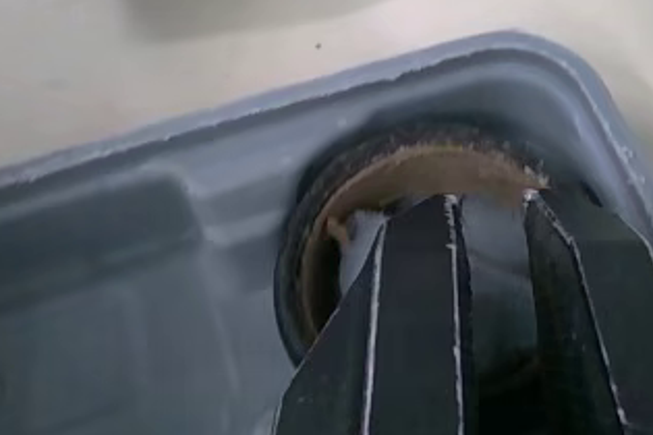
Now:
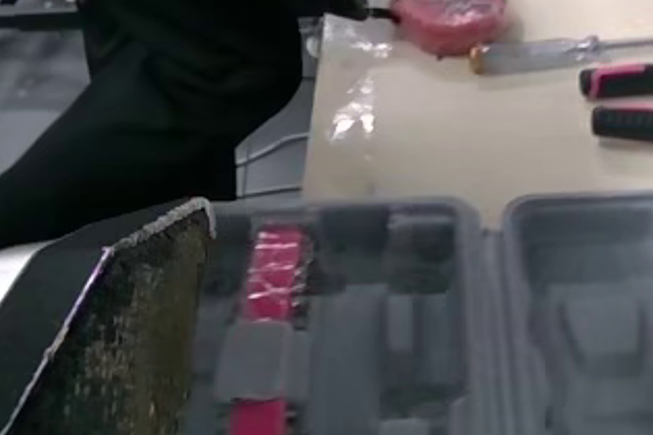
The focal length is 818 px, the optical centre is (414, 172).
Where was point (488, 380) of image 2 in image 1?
out of view
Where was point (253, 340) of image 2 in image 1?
out of view
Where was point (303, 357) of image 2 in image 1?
out of view
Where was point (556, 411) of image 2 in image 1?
out of view
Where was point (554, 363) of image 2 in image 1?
out of view
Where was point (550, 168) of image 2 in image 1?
out of view
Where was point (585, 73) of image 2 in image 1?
out of view
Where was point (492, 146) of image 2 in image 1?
out of view
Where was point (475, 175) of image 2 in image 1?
out of view
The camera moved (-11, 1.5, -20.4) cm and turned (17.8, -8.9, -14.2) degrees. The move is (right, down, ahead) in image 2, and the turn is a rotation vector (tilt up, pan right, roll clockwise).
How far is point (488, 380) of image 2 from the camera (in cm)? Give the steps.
In image 1: out of view, so can't triangulate
Depth ≈ 26.5 cm
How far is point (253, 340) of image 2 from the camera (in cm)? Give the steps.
In image 1: out of view, so can't triangulate
Depth ≈ 26.9 cm
